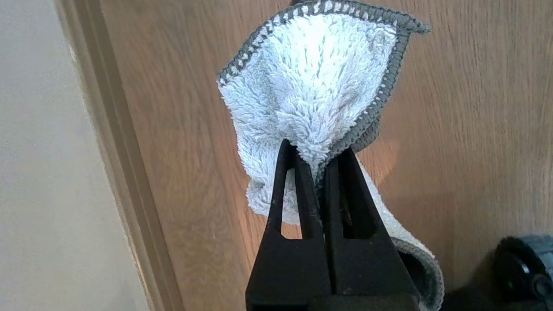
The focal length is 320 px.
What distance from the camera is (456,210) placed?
1.733ft

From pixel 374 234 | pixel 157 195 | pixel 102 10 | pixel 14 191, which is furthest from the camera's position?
pixel 157 195

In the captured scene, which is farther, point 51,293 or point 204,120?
point 204,120

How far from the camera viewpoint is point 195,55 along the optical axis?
476 mm

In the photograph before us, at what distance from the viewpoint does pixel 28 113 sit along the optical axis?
0.340 metres

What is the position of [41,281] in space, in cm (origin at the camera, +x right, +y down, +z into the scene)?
(-24.3, 13.1, 33.4)

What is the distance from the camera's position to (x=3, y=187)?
1.003ft

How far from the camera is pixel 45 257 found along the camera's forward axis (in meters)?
0.340

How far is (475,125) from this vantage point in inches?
19.14

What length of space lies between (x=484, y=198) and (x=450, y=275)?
0.156m

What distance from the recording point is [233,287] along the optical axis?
0.593m

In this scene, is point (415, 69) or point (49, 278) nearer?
point (49, 278)

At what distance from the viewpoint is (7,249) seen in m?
0.303

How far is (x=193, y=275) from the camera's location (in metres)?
0.586

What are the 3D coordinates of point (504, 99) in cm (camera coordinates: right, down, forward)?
(34.9, -8.6, 47.2)

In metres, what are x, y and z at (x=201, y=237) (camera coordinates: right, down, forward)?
(-0.132, 0.144, 0.564)

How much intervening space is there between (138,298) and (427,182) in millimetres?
497

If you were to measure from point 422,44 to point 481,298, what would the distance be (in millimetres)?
443

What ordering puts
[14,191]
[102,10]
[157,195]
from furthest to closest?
1. [157,195]
2. [102,10]
3. [14,191]

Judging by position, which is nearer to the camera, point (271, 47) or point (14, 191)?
point (271, 47)

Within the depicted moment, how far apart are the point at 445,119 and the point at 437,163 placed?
0.072 meters

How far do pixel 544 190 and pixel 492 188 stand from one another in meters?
0.085

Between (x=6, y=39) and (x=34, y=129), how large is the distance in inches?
3.58
